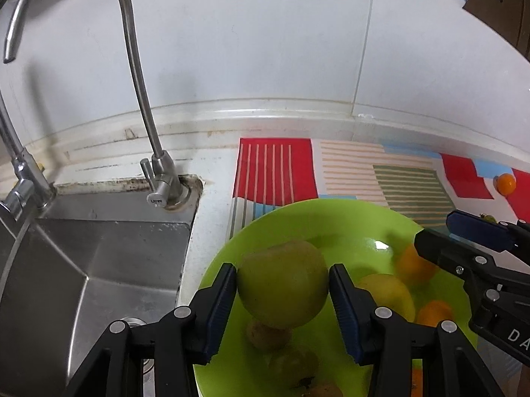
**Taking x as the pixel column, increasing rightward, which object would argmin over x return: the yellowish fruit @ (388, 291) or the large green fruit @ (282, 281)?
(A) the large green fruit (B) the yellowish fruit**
(A) the large green fruit

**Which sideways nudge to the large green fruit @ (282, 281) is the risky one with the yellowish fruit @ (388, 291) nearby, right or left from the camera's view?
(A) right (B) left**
(A) right

